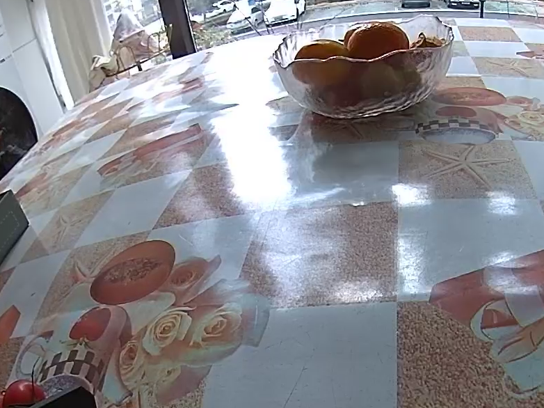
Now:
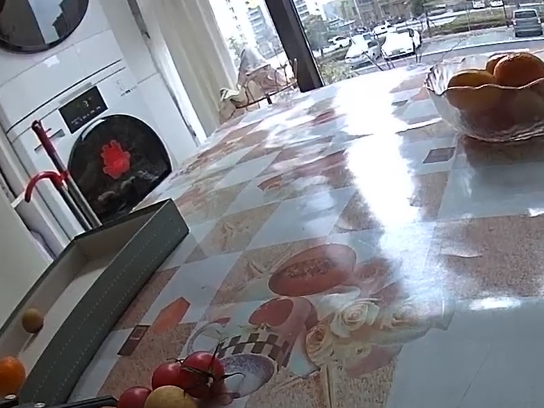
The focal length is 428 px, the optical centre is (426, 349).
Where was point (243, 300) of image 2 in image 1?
[66, 309]
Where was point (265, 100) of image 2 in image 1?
[135, 68]
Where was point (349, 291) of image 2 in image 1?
[164, 298]
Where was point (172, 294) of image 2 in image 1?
[6, 302]
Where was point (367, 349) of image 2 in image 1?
[177, 371]
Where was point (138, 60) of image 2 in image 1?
[17, 26]
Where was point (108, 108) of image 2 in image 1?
out of view
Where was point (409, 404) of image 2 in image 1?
out of view
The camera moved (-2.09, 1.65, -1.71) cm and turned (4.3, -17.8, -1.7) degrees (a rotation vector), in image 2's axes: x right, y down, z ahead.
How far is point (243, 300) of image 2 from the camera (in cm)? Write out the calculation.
In image 1: (66, 309)
Lens distortion: too large to triangulate
Depth ≈ 22.3 cm
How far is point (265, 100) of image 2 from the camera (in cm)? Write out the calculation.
In image 1: (135, 68)
Lens distortion: too large to triangulate
Depth ≈ 137.2 cm
